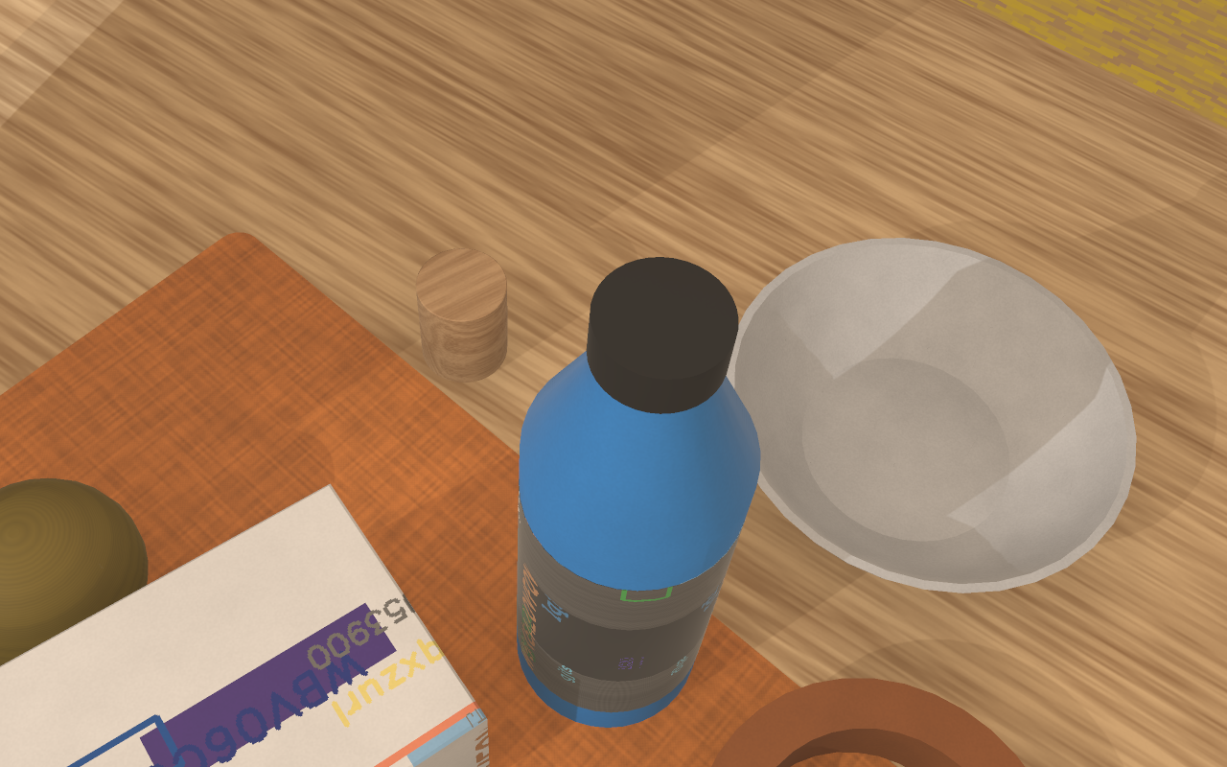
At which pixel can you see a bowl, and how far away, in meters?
(934, 415), 0.454 meters

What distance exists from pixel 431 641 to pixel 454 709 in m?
0.020

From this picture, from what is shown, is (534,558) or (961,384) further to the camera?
(961,384)

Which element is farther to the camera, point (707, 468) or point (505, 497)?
point (505, 497)

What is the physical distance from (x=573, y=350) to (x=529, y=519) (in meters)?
0.165

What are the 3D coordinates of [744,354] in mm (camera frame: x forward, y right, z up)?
(430, 44, 10)

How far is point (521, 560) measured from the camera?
333mm

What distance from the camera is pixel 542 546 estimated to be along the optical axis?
304mm

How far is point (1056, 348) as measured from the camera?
0.447 meters

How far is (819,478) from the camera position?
0.437 metres

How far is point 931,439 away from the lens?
0.448 m

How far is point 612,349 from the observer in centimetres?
24.9

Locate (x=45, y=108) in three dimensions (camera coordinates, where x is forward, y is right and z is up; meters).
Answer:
(0.507, -0.226, 0.109)

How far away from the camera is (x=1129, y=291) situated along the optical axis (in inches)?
19.50

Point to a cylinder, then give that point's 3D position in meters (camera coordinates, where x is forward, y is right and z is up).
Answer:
[462, 314], at (0.421, -0.050, 0.023)

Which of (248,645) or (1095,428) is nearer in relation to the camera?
(248,645)

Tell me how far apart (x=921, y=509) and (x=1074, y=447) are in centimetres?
5.6

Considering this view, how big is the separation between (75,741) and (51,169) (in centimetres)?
25.6

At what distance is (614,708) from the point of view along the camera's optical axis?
37.3cm
